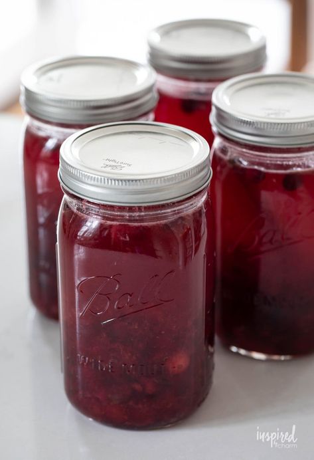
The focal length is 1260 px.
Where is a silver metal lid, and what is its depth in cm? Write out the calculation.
Location: (135, 163)
Opposite edges: (60, 164), (209, 161)
Size in the image = sqrt((209 - 60)**2 + (164 - 161)**2) = 149 px
Physical size ~ 9.1 cm
Depth = focal length * physical size / size in the image = 1260 * 9.1 / 149 = 77.0 cm
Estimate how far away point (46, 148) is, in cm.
87.4
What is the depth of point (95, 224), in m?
0.766
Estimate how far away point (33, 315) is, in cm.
93.8
